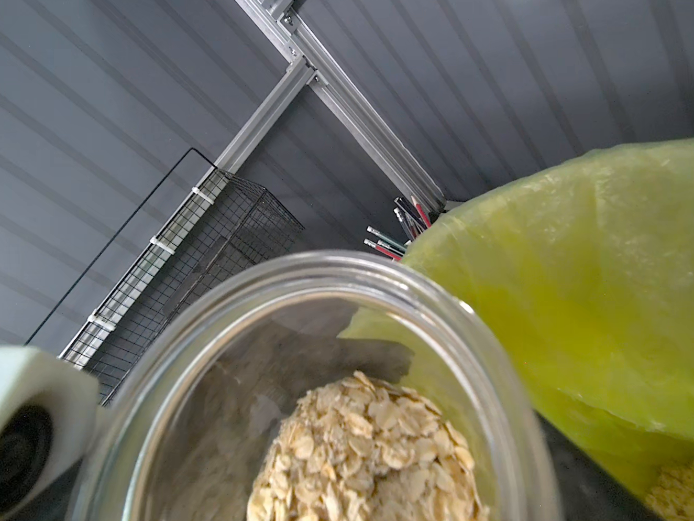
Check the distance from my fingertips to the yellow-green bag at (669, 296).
Around 17.7 centimetres to the yellow-green bag at (669, 296).

